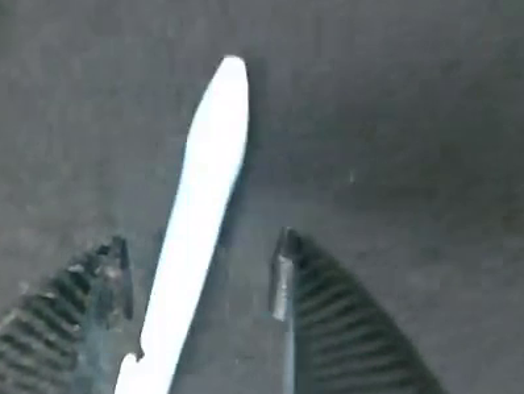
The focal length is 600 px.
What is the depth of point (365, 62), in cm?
12.0
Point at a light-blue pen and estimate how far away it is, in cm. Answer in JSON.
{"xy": [206, 157], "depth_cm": 13.0}
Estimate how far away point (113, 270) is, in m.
0.12
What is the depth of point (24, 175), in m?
0.14
